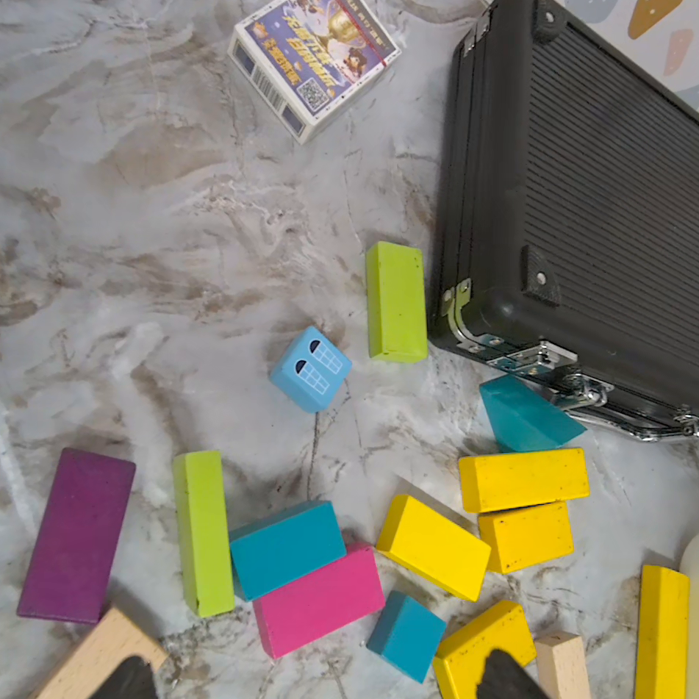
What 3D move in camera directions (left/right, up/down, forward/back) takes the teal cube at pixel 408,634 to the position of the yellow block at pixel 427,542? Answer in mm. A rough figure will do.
right by 12 / up by 39 / forward by 13
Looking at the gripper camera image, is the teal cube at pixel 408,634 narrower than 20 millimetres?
No.
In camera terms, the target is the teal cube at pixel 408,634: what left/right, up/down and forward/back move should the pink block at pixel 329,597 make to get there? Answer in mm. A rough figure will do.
right by 39 / down by 22 / forward by 14
